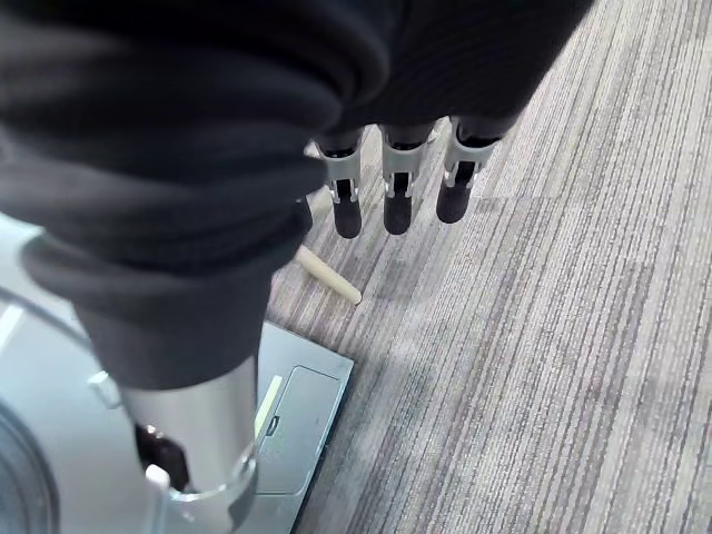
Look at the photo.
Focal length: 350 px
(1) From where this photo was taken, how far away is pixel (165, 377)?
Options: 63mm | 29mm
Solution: 63mm
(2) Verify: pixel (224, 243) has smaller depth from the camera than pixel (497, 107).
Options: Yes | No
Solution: Yes
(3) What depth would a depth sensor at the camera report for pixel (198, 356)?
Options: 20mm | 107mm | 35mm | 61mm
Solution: 61mm
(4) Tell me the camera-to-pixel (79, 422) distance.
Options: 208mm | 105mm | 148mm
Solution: 208mm
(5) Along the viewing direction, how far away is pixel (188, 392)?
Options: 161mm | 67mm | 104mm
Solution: 67mm
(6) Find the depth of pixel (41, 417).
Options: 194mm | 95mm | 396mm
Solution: 194mm
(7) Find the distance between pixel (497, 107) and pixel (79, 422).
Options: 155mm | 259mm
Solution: 259mm
